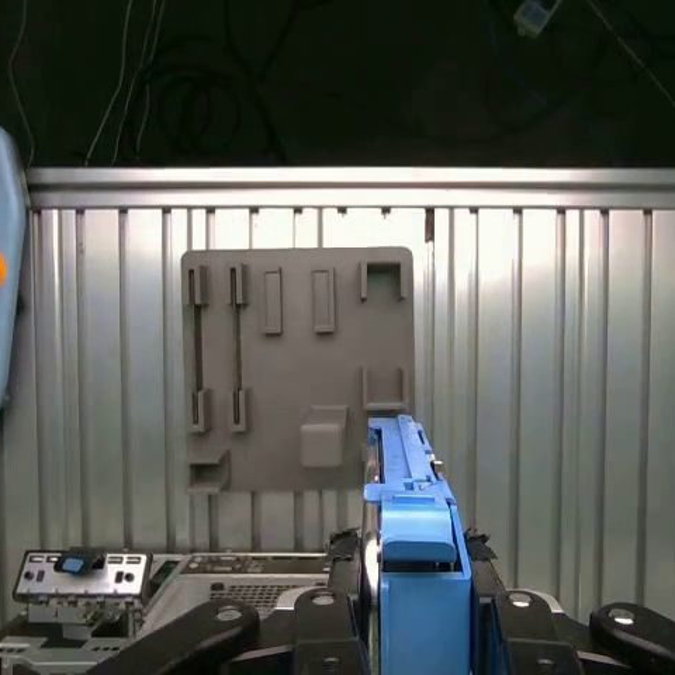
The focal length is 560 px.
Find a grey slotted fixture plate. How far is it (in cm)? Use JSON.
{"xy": [300, 336], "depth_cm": 49.5}
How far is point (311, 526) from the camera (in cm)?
51.1
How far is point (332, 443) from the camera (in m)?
0.364
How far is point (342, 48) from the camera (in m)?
1.298
